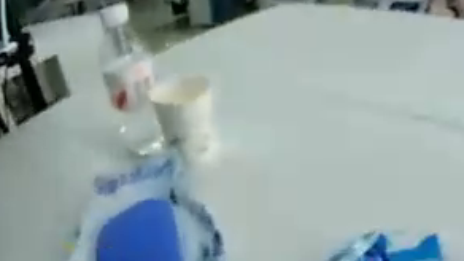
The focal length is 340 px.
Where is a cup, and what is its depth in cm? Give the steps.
Position in the image: (185, 128)
Endpoints: (159, 124), (212, 112)
Size in the image = √((212 − 159)² + (124 − 112)²) = 54 px
Physical size ≈ 5.5 cm
Depth = focal length × physical size / size in the image = 340 × 5.5 / 54 = 34.6 cm
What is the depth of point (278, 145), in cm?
37.3
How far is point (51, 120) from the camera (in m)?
0.527
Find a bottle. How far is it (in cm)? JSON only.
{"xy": [127, 67], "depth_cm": 33.2}
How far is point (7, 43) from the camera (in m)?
0.488
